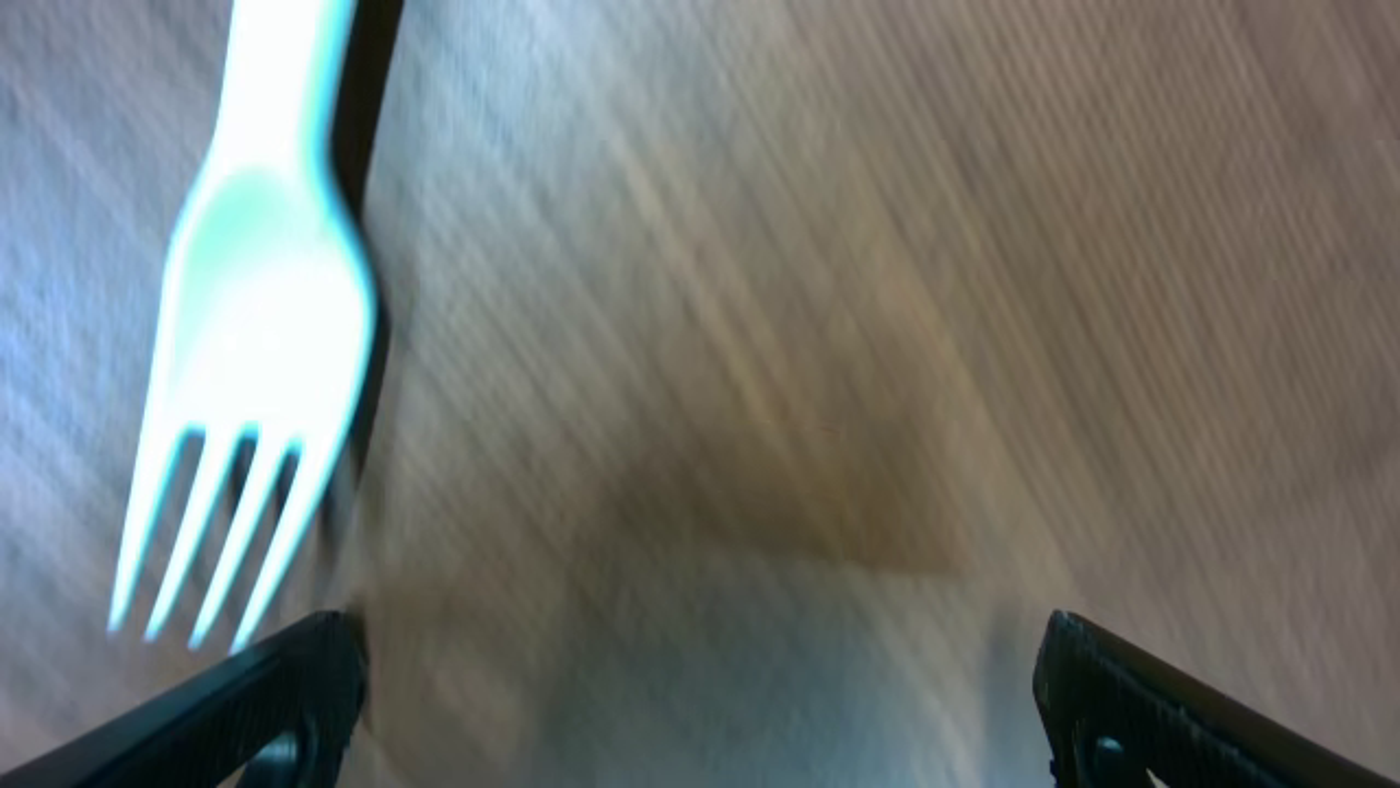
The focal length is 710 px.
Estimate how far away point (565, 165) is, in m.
0.097
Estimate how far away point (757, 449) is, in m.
0.104
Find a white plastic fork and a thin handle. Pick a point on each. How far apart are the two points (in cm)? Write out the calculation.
White plastic fork: pixel (265, 329), depth ≈ 9.3 cm
Thin handle: pixel (289, 33), depth ≈ 8.8 cm
Difference across the image ≈ 3.7 cm
Depth difference = 9.3 − 8.8 = 0.5 cm
Total distance = √(difference across the image² + depth difference²) = √(3.7² + 0.5²) = 3.7 cm
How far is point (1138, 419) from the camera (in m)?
0.111
